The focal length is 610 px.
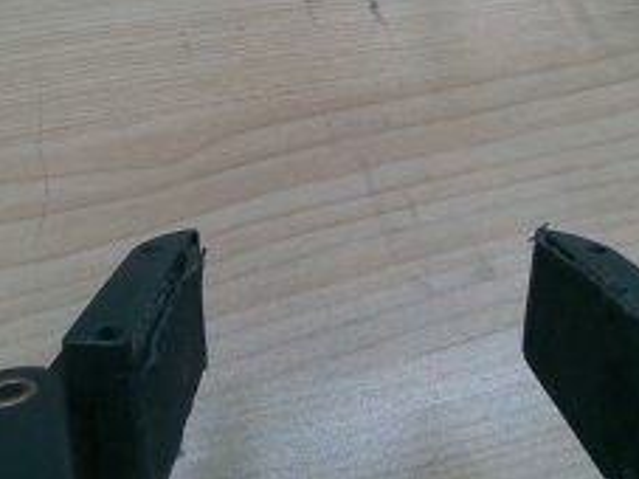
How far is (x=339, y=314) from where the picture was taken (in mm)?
156

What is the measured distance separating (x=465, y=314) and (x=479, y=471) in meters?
0.04

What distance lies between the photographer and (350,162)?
18.1cm

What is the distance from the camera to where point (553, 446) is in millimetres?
141

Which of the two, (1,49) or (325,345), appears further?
(1,49)

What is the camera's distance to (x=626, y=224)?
17.4 centimetres

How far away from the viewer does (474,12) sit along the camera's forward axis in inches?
8.61

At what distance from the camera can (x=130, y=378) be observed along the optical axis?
69 mm

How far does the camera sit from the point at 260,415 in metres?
0.14

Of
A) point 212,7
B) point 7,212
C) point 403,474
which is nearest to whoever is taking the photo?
point 403,474

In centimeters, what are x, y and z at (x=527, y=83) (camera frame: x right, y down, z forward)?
(6.8, -5.1, 20.1)

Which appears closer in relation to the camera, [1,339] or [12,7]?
[1,339]

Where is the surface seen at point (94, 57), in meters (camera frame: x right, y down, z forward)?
(-0.075, -0.060, 0.200)

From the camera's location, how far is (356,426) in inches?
5.55

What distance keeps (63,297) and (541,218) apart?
13.1cm

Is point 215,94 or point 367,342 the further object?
point 215,94

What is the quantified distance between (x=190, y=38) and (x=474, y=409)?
0.15 metres

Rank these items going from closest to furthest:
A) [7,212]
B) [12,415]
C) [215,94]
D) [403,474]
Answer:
[12,415] → [403,474] → [7,212] → [215,94]

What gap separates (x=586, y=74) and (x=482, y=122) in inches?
1.74

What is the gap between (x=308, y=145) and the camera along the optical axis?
184 millimetres

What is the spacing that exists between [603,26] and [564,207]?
0.276 ft

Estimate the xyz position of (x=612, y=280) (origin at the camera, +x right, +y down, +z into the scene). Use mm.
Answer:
(40, 6, 85)

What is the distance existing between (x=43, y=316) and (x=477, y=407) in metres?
0.11
